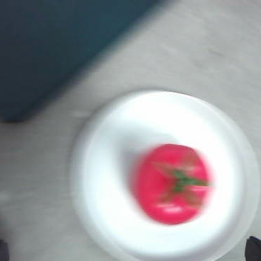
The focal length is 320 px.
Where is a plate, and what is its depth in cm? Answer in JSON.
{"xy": [102, 213], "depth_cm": 33.5}
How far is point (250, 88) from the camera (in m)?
0.368
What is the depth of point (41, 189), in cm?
33.8
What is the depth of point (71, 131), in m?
0.348
